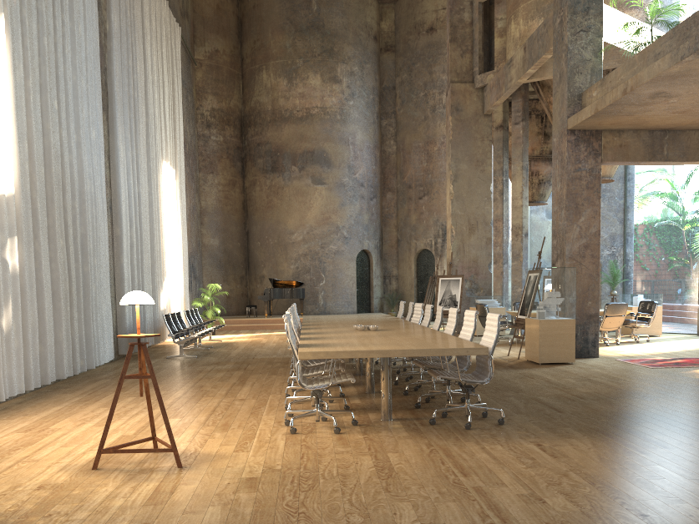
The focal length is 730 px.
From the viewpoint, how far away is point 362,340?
7126 mm

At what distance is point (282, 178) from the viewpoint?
1021 inches

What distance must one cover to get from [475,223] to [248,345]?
6.95m

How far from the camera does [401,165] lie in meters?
27.6

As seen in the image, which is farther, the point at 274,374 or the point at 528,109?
the point at 528,109

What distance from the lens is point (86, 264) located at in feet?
37.7

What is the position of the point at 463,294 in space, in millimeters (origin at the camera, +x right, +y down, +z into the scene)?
(3026, 875, 19387)

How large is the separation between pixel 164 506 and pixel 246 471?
89 centimetres

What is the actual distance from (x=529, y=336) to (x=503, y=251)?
8688mm

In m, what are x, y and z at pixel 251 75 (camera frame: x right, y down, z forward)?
(-3.40, -6.45, 26.81)

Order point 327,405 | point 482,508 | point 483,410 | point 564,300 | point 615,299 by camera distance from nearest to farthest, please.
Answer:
point 482,508 → point 483,410 → point 327,405 → point 615,299 → point 564,300

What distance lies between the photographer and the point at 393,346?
6.36m

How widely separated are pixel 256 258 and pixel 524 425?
20750 mm

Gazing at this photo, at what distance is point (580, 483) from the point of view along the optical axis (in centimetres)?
455

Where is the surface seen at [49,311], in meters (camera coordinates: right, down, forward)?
(-3.97, 0.67, 9.82)

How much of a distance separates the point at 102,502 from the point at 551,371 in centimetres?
766

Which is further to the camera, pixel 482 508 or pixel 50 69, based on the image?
pixel 50 69

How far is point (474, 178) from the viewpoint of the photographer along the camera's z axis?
19517mm

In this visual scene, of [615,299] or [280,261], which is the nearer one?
[615,299]

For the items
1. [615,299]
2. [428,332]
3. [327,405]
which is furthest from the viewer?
[615,299]

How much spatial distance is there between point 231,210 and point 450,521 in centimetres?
2343

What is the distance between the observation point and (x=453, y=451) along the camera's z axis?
18.1ft

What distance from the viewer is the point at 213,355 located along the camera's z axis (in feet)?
46.6
